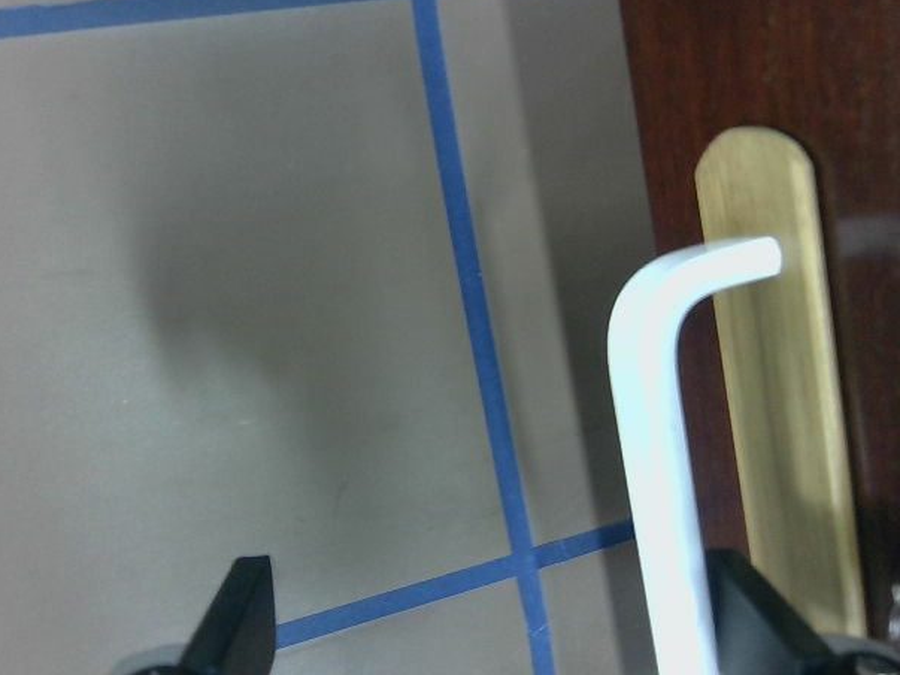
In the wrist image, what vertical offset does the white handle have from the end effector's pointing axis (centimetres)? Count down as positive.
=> -6.3
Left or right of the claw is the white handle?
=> right
